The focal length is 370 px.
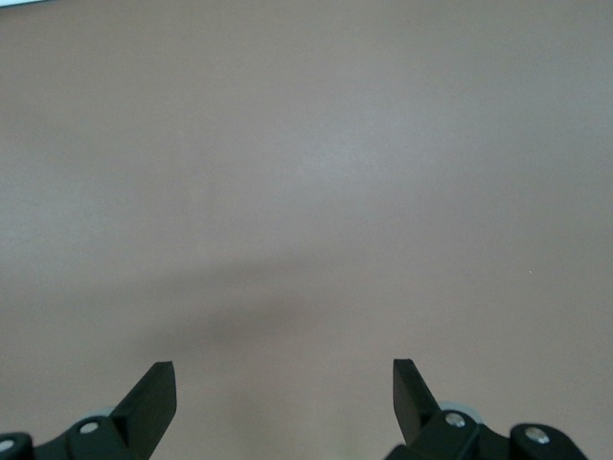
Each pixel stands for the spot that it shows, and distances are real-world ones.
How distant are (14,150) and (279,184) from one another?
0.449 m

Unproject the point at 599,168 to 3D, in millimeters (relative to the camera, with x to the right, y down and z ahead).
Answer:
(497, -108, 628)

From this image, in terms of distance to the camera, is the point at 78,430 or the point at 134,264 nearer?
the point at 78,430

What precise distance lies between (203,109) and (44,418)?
62.1 cm

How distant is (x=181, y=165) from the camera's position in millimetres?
623

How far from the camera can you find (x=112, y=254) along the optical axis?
63.7 cm

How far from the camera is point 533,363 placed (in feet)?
2.173

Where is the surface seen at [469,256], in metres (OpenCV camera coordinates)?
(0.280, 0.043, 0.642)

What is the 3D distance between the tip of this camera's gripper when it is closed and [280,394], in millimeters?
554

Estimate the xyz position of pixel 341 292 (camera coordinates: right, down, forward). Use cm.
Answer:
(5.7, 10.7, 64.7)

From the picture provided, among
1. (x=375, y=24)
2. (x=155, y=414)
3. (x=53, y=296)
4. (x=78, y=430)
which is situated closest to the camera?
(x=78, y=430)

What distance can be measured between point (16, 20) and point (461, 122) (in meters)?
0.746

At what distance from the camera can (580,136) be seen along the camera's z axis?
62.3 cm

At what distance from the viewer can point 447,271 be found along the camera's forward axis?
0.645 meters

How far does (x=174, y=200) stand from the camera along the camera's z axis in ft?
2.065

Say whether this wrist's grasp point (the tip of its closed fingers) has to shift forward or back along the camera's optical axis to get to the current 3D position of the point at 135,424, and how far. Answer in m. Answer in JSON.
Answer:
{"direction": "back", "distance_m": 0.047}

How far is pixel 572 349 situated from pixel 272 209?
0.592 m

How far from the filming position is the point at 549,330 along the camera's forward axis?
2.153ft

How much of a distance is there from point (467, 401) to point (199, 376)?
1.598 feet

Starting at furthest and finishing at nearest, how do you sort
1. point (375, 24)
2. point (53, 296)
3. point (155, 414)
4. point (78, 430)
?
1. point (53, 296)
2. point (375, 24)
3. point (155, 414)
4. point (78, 430)

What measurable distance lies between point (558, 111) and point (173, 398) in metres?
0.718

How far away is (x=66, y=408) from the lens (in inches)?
26.11

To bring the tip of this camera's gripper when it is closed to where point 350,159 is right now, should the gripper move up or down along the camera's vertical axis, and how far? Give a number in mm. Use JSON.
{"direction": "up", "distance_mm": 181}

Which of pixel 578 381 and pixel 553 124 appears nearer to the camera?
pixel 553 124

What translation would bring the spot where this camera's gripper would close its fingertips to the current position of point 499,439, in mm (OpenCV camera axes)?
(65, -1, -60)

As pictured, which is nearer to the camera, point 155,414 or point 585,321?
point 155,414

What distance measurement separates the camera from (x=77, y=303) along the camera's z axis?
2.114 ft
